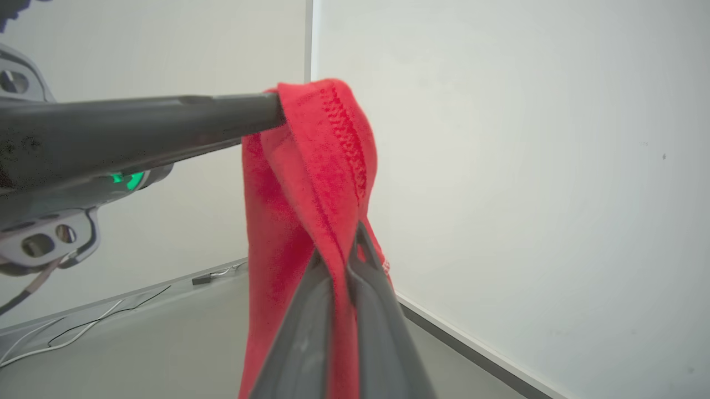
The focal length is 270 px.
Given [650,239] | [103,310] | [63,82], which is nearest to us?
[650,239]

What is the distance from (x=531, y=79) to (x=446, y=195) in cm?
31.4

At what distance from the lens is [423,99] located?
2.390ft

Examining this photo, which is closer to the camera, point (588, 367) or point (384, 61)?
point (588, 367)

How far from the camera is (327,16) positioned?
845 millimetres

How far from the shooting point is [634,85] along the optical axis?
1.400 feet

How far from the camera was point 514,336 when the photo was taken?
2.110 ft

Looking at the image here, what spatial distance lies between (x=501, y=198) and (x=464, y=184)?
9.6 centimetres

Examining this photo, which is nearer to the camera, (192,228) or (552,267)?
(552,267)

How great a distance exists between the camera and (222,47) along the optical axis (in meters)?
0.715

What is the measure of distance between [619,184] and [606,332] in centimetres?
29.2

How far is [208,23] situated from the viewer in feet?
2.202

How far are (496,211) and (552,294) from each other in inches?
8.53

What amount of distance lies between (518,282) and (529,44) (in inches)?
20.22

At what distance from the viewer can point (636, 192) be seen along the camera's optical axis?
0.448 m

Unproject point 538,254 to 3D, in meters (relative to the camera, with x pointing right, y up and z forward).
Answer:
(0.411, -0.080, 0.582)

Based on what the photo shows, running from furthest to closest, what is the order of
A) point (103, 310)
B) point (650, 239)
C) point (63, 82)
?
point (103, 310)
point (63, 82)
point (650, 239)

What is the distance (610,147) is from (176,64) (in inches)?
37.92

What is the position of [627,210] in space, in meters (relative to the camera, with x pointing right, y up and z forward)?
(0.496, 0.013, 0.460)

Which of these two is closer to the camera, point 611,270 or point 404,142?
point 611,270

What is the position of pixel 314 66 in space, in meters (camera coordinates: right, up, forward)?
(-0.141, 0.559, 0.989)

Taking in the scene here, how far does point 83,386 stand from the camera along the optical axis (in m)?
0.481

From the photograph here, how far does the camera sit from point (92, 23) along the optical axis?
1.715 ft
